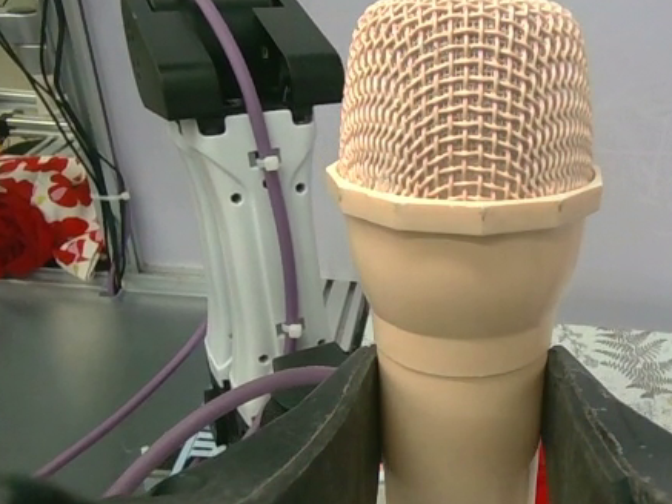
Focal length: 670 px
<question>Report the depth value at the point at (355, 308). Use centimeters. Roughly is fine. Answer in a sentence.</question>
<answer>From the viewpoint of this photo, the point at (355, 308) is 81 cm away.</answer>
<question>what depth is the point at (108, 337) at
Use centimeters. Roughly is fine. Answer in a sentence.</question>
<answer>The z-distance from the camera to the point at (108, 337) is 79 cm.</answer>
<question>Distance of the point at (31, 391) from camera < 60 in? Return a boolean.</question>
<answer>true</answer>
